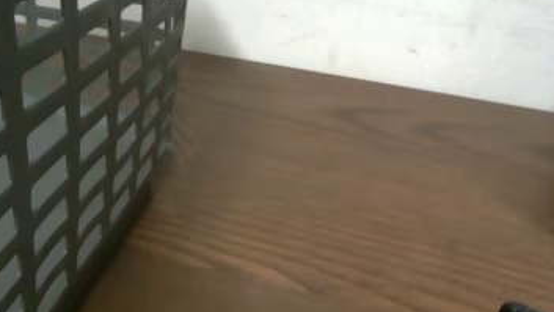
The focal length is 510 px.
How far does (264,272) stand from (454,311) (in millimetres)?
120

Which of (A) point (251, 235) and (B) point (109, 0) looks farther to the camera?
(A) point (251, 235)

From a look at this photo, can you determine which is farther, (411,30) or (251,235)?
(411,30)

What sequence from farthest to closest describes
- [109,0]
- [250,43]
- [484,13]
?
[250,43]
[484,13]
[109,0]

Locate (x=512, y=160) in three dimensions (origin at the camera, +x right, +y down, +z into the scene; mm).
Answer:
(215, 4, 482)

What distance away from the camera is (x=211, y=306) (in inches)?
11.84

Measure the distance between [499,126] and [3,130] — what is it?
0.500m

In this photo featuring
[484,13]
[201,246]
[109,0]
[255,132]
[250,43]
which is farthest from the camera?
[250,43]

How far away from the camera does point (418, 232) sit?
0.382 metres

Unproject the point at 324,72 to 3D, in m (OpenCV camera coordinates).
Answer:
(0.055, -0.099, 0.608)

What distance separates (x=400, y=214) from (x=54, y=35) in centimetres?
29.9

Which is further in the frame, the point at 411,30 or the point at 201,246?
the point at 411,30

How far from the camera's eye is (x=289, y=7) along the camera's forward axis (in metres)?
0.578

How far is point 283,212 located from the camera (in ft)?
1.252

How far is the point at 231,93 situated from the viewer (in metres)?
0.535

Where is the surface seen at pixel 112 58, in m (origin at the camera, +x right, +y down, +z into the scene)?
(-0.072, -0.042, 0.216)

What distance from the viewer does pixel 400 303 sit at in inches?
12.71

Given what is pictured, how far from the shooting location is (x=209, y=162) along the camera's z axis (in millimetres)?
426

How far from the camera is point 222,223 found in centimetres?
36.3

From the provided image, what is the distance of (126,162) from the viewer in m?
0.274

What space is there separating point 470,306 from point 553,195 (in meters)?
0.171

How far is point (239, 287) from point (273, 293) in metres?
0.022

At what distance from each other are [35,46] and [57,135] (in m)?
0.046
